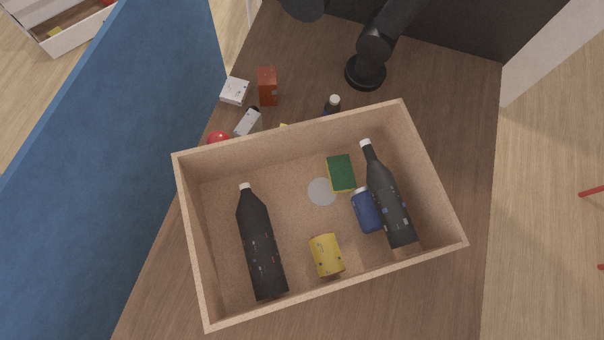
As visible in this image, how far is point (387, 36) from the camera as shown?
2.942 ft

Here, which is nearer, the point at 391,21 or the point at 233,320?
the point at 233,320

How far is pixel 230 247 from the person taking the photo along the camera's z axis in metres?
0.903

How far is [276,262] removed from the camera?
0.822 meters

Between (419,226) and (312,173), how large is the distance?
0.346 m

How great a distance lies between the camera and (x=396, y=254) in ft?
3.039

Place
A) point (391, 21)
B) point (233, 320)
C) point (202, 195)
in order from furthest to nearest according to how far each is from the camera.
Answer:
point (202, 195) > point (391, 21) > point (233, 320)

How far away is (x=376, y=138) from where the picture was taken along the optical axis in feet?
3.429

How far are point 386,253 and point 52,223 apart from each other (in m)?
0.919

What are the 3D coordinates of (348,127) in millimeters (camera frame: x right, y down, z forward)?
(131, -118, 900)

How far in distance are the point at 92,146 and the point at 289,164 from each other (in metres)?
0.572

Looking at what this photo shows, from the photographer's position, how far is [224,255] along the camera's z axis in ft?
2.933

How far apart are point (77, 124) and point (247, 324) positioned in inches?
27.13

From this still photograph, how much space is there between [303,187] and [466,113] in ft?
2.057

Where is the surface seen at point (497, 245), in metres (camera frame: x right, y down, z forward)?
(0.995, 0.383, 1.642)

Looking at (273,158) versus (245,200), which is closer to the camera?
(245,200)

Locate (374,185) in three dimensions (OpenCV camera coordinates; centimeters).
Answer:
(19.0, 4.1, 84.3)

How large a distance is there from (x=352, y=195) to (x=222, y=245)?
0.393 metres

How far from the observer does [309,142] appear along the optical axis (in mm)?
910

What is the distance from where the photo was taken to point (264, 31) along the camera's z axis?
3.846 feet

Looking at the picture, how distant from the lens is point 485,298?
5.081 feet

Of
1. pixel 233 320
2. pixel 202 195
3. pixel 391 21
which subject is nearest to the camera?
pixel 233 320
